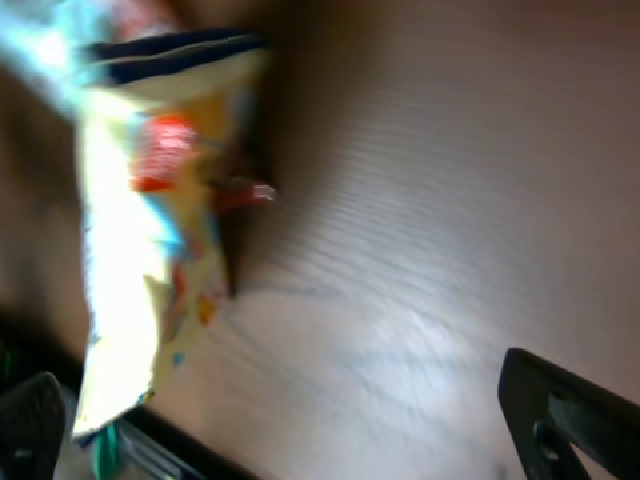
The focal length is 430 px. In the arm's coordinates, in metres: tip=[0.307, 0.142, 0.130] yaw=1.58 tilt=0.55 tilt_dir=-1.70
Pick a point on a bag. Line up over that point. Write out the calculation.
Bag: at (144, 228)
Going straight down, the gripper lands at: (422, 222)
Error right in the image ≈ -0.094 m
Error up in the image ≈ 0.006 m
Image right, in the arm's axes = (cos(yaw), sin(yaw)) = (cos(1.58), sin(1.58)) = (-0.009, 1.000)
Image up, in the arm's axes = (-sin(yaw), cos(yaw)) = (-1.000, -0.009)
Move = error right × image right + error up × image up = -0.094 × (-0.009, 1.000) + 0.006 × (-1.000, -0.009) = (-0.005, -0.094) m
New position = tip + move = (0.307, 0.142) + (-0.005, -0.094) = (0.302, 0.048) m
Distance to move = √((-0.005)² + (-0.094)²) = 0.094 m
Lined up before moving (within 0.02 m)? 0.094 ≥ 0.02, so no
